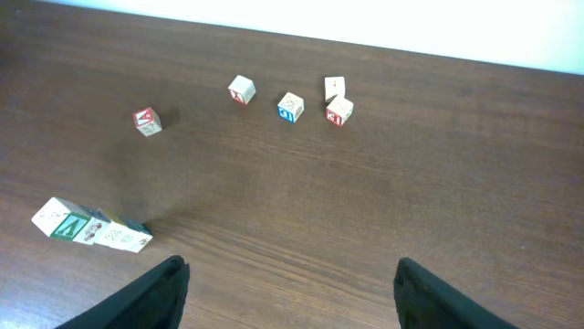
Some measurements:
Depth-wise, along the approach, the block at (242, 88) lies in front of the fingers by 42.3 centimeters.
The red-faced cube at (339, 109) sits 38.8 centimeters from the gripper's fingertips.
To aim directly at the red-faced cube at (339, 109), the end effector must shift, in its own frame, down.
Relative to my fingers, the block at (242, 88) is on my left.
